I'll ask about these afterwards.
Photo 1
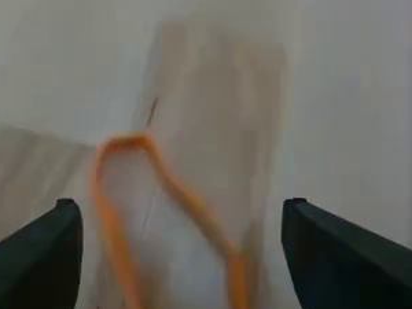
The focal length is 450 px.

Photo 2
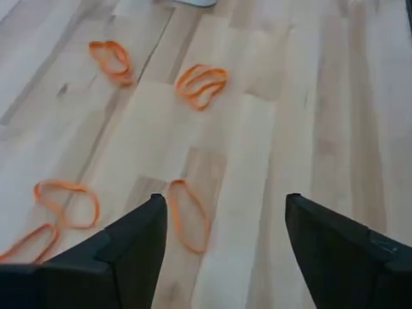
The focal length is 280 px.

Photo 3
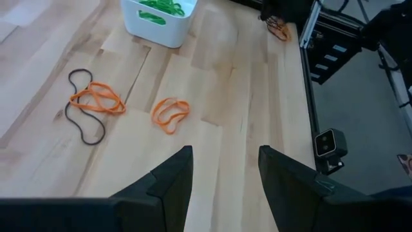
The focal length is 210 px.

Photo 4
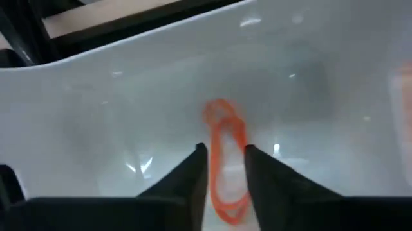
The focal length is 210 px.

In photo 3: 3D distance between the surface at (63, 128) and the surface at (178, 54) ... 25.6 centimeters.
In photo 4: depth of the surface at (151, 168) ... 15.4 centimeters.
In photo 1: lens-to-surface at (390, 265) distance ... 7.5 centimeters.
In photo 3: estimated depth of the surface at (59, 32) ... 39.5 centimeters.
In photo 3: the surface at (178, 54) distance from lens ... 44.7 centimeters.
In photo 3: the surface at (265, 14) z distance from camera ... 50.8 centimeters.
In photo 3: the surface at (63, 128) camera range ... 30.9 centimeters.
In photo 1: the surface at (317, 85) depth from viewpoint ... 15.0 centimeters.
